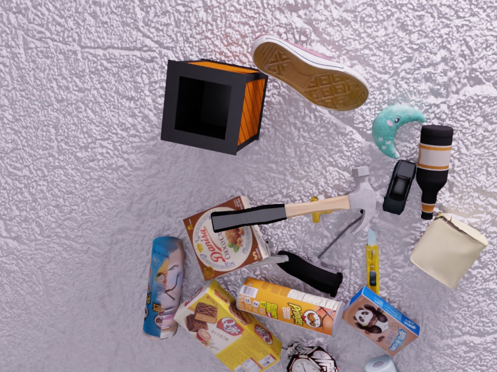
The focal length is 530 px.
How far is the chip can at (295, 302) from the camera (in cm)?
111.8
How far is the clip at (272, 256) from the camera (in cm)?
113.4
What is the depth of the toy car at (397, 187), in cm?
104.4
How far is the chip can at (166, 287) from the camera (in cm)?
118.0
